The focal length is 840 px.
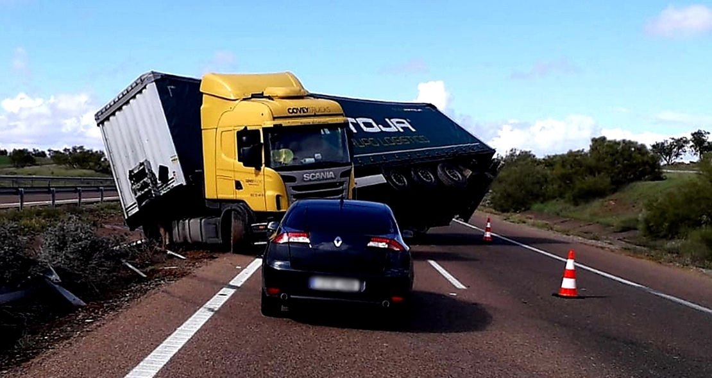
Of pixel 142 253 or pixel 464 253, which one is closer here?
pixel 142 253

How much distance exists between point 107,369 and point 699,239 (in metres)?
24.5

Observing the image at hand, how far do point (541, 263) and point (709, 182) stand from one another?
48.9ft

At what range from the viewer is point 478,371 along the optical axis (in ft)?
23.8

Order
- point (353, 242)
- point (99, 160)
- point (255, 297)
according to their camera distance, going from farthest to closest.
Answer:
point (99, 160) → point (255, 297) → point (353, 242)

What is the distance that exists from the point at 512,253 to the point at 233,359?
1506cm

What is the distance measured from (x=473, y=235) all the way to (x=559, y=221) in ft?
70.5

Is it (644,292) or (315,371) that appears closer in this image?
(315,371)

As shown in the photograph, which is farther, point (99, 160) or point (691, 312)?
point (99, 160)

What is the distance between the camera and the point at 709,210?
30.8 meters

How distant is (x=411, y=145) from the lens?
22.6 metres

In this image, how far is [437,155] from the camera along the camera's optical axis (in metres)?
23.0

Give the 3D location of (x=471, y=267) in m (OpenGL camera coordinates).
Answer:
(2.31, -1.58, -16.81)

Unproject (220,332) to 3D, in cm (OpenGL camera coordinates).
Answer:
(-140, -148, -866)

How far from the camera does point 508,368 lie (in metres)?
7.43

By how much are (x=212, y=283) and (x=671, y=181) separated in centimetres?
4078

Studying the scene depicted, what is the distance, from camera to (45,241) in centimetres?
1291

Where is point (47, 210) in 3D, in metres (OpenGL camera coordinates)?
(-10.36, -0.73, -28.28)

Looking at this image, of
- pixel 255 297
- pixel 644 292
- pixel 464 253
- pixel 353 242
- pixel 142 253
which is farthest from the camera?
pixel 464 253

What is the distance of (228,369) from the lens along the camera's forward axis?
7.01 metres

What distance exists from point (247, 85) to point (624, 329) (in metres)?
10.6

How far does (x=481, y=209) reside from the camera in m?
66.1

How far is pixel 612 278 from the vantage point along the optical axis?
1633cm
